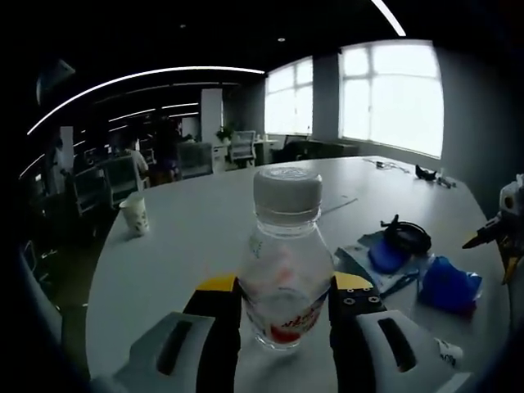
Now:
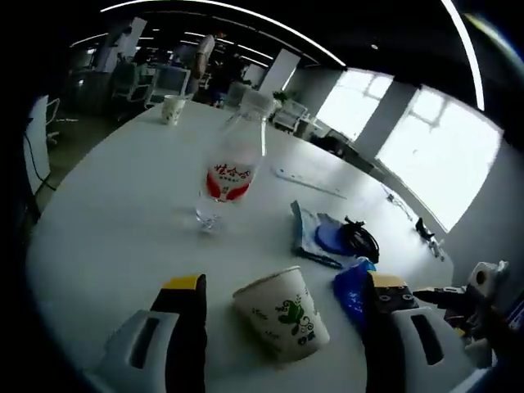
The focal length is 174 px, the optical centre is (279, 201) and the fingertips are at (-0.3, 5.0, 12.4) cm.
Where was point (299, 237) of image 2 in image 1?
[371, 283]
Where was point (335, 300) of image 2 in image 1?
[435, 311]
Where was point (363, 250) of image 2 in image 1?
[417, 245]
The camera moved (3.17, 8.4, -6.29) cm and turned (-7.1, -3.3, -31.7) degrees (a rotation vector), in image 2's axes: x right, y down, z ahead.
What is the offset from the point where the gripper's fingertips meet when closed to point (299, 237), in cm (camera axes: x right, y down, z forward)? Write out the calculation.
Same point in image 1: (371, 283)
Lens distortion: too large to triangulate
Estimated depth ~ 27.1 cm
Right of the camera = (x - centre x) * depth / focal length = (299 - 279) * 27.1 / 174 = 3.1 cm
Down from the camera = (y - centre y) * depth / focal length = (237 - 201) * 27.1 / 174 = 5.6 cm
Offset = (right, down, depth) - fingertips = (3.1, 5.6, 27.1) - (-0.3, 5.0, 12.4) = (3.4, 0.6, 14.7) cm
Would closing now pinch that exact spot? no
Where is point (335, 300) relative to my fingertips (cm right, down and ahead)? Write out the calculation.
Same point in image 1: (435, 311)
Lens distortion: too large to triangulate
Estimated depth ~ 21.4 cm
Right of the camera ~ 8.2 cm
Down from the camera ~ 14.5 cm
Offset = (right, down, depth) - fingertips = (8.2, 14.5, 21.4) - (-0.3, 5.0, 12.4) = (8.5, 9.5, 9.0) cm
Would closing now pinch that exact spot? no
